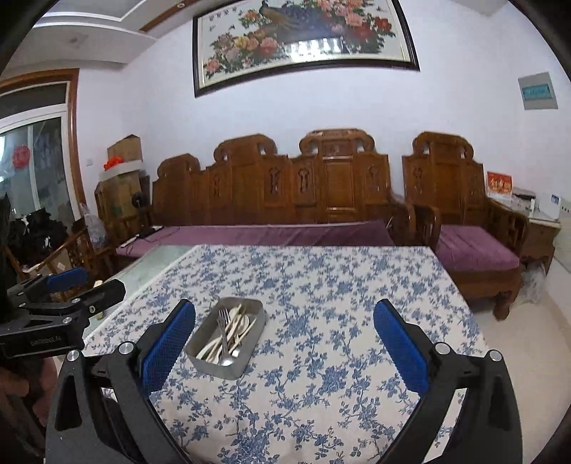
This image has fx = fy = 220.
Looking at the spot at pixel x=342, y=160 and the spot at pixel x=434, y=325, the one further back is the spot at pixel x=342, y=160.
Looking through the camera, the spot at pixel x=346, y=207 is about 5 ft away.
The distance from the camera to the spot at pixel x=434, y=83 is 3 ft.
